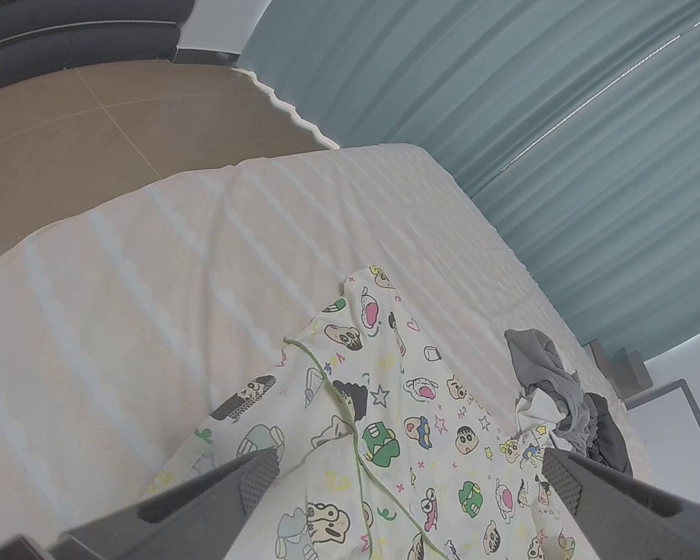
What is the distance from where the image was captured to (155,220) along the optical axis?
28.2cm

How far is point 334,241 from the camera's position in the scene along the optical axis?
43.5cm

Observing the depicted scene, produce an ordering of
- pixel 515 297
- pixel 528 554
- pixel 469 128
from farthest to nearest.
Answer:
pixel 469 128 → pixel 515 297 → pixel 528 554

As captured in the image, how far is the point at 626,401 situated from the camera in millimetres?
1122

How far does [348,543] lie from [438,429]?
0.189m

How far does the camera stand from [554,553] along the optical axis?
24.5 cm

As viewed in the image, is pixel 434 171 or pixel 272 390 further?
pixel 434 171

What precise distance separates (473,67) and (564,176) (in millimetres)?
687

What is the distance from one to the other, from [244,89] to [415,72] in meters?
0.997

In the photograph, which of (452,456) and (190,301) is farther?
(452,456)

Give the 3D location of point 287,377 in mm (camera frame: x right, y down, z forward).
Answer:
(-62, 93, 264)

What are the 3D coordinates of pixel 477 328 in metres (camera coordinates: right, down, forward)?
(0.263, 0.098, 0.538)

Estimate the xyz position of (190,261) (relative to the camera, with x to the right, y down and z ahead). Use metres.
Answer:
(-0.164, -0.021, 0.279)

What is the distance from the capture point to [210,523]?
0.182 ft

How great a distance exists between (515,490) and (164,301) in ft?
1.695

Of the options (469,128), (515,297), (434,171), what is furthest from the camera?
(469,128)

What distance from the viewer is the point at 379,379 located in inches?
12.55

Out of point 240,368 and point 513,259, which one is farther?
point 513,259

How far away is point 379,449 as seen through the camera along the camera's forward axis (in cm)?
25.5

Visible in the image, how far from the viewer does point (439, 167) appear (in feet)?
3.717

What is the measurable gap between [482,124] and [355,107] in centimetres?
68.3

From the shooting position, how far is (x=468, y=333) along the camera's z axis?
1.669 ft

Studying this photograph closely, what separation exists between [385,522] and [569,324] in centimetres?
177.3
